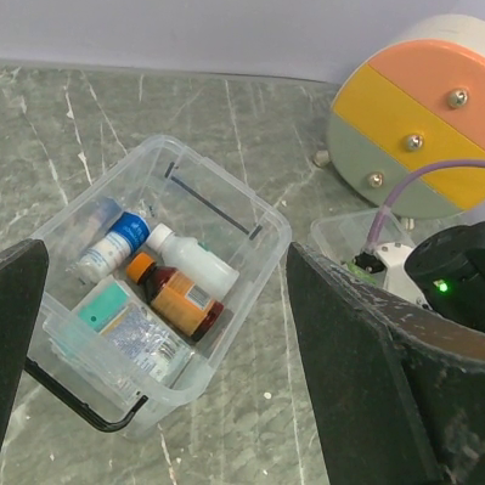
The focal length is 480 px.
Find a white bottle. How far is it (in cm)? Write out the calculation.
Location: (180, 253)
Edge pixels: (152, 232), (230, 286)
Apparent span = √((230 - 152)² + (286 - 232)²) = 95 px
Real span ≈ 9.8 cm
Distance from the camera = focal length × real span / apparent span = 480 × 9.8 / 95 = 49.5 cm
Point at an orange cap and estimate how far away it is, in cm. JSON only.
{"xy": [140, 265], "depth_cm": 46.8}
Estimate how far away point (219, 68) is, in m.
0.802
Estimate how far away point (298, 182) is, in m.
0.686
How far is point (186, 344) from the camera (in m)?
0.445
